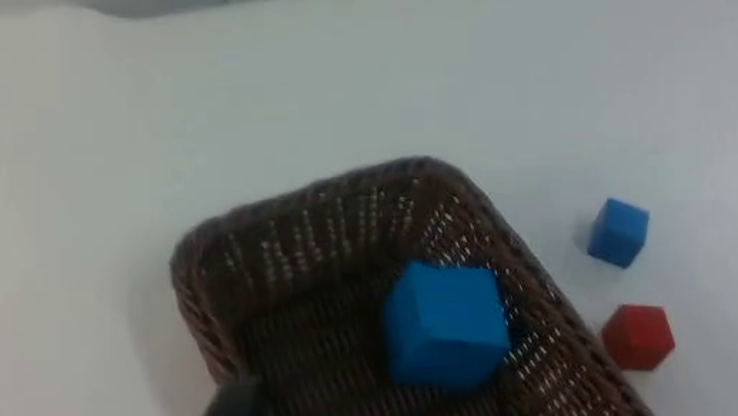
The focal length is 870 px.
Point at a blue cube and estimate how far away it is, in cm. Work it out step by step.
Pixel: (446, 325)
Edge pixels: (383, 320), (510, 335)
Span in the image = √((510 − 383)² + (335 − 320)²) = 128 px
Physical span ≈ 7.4 cm
Distance from the camera = focal length × physical span / span in the image = 870 × 7.4 / 128 = 50.3 cm
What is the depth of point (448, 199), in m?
0.521
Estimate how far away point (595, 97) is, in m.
0.692
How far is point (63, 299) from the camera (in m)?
0.517
